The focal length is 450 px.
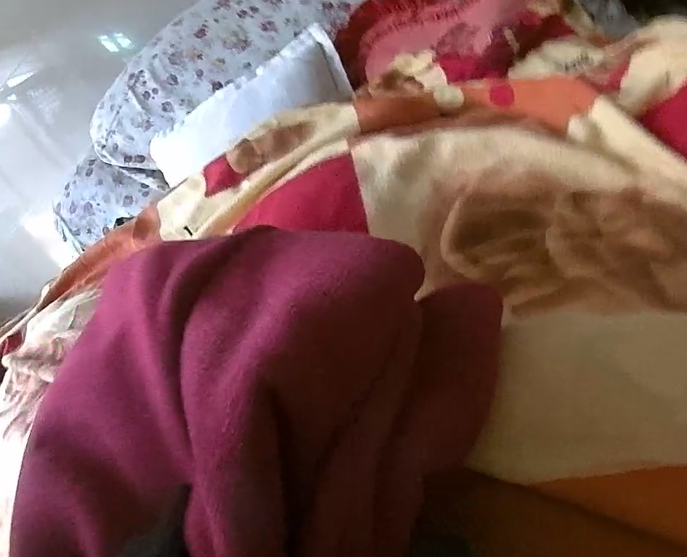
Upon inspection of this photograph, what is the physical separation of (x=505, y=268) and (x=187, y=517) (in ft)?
0.65

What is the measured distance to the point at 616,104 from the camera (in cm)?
27.8

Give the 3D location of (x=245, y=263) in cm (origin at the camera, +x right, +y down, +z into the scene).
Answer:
(-3.4, -0.6, 15.2)

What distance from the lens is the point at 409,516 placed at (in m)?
0.10

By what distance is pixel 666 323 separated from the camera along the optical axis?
144 mm

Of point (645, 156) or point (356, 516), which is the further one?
point (645, 156)

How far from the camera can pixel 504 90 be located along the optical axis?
0.41m

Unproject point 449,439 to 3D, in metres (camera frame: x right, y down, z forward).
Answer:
(0.031, 0.044, 0.118)

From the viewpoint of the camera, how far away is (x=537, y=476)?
4.50 inches

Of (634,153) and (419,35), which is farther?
(419,35)

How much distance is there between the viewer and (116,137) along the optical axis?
87.1cm

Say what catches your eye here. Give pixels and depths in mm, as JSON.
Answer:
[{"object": "blanket", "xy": [628, 328], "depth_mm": 146}]

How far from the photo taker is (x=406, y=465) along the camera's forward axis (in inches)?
4.18

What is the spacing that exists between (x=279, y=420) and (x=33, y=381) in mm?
436

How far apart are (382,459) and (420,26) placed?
0.75m

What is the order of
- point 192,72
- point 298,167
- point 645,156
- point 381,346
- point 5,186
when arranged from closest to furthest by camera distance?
point 381,346, point 645,156, point 298,167, point 192,72, point 5,186

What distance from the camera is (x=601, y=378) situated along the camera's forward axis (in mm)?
132

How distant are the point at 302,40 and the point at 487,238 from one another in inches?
25.03
